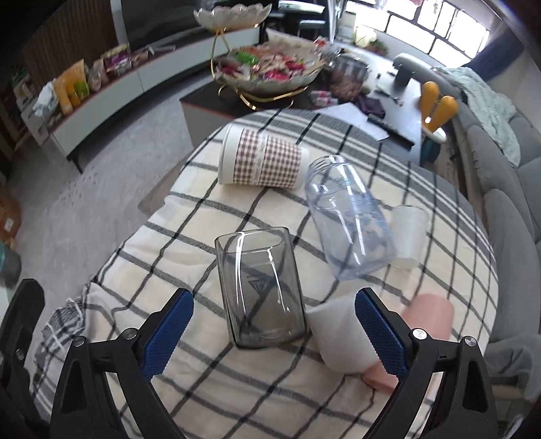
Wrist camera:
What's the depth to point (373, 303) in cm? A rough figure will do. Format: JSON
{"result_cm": 9}
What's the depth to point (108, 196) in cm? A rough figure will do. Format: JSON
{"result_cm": 81}
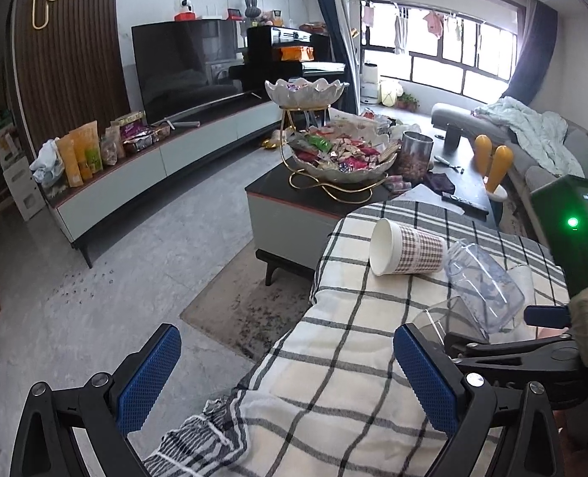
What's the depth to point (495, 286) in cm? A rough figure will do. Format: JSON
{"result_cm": 23}
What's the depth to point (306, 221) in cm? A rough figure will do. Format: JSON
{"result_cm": 64}
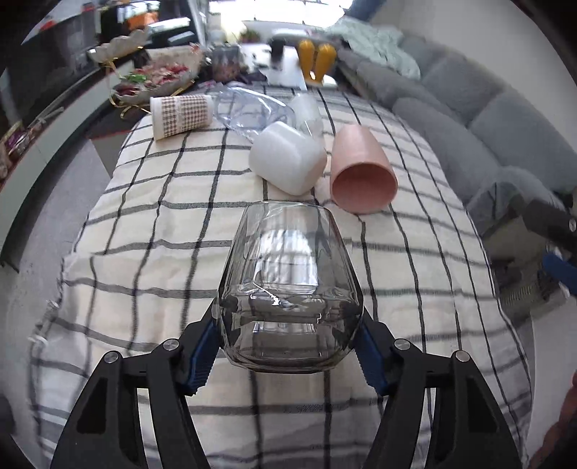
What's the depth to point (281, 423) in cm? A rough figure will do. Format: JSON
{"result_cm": 13}
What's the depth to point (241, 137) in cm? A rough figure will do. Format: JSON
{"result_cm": 29}
